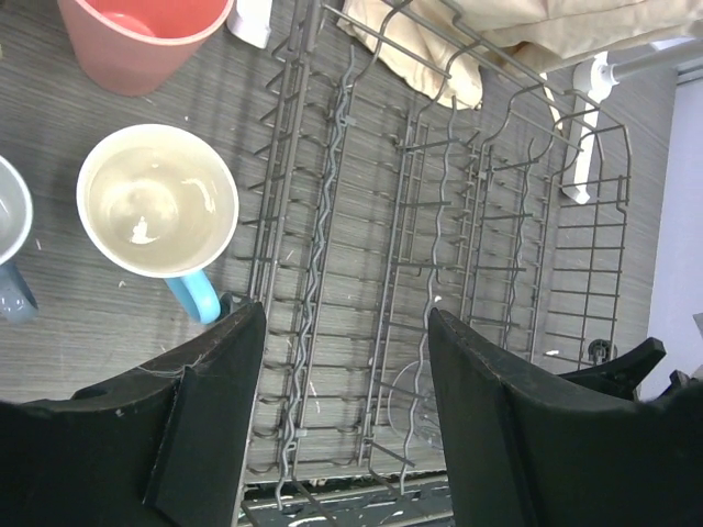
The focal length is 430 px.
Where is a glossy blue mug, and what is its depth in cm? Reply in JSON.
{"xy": [157, 198], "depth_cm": 31.2}
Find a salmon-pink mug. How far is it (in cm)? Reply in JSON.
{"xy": [130, 43], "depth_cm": 20.7}
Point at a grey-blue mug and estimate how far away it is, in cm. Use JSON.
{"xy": [18, 304], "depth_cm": 22.8}
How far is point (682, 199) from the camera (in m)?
0.78
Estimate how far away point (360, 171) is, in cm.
42.0
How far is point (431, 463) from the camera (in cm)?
47.9
